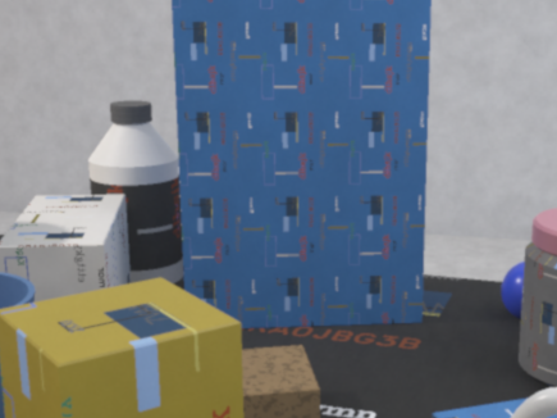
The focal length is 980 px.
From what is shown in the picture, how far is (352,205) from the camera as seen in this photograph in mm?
653

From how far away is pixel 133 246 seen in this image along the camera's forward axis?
74.9 cm

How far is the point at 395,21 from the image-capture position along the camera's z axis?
0.62 metres

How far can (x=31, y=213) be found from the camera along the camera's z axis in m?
0.69

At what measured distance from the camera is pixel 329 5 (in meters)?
0.62

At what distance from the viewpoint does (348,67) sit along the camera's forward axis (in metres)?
0.63

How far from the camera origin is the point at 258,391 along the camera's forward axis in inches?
19.86

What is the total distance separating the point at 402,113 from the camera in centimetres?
63.9

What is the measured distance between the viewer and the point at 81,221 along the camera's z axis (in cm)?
66.3
